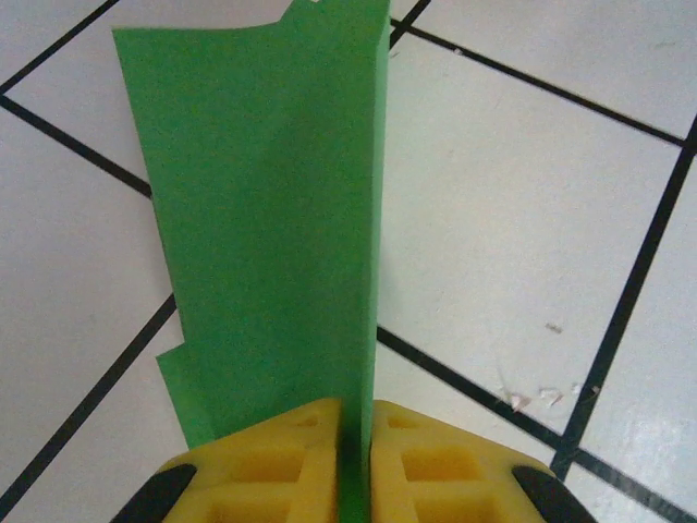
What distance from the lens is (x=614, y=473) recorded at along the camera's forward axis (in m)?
0.095

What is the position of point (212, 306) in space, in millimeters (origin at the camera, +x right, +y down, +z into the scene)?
(-35, 11, 114)

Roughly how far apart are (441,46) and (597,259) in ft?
0.291

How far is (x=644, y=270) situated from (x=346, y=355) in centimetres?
8.3

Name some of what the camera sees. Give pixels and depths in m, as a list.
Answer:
- green paper (272, 219): 0.121 m

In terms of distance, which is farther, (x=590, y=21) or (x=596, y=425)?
(x=590, y=21)

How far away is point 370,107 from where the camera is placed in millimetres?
136

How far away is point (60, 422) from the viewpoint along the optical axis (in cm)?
10.2

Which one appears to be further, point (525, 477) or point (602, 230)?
point (602, 230)

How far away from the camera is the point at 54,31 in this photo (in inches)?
6.15

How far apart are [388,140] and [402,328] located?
5.9 centimetres

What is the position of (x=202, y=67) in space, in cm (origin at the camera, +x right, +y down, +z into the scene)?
(-4.8, -6.6, 14.3)

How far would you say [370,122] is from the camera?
0.439ft

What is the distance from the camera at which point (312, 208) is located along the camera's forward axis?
0.121m

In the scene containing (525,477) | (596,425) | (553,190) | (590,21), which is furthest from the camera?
(590,21)

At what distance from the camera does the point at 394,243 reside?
119mm

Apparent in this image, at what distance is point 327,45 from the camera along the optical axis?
148 mm

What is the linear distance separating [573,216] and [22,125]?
0.174 metres
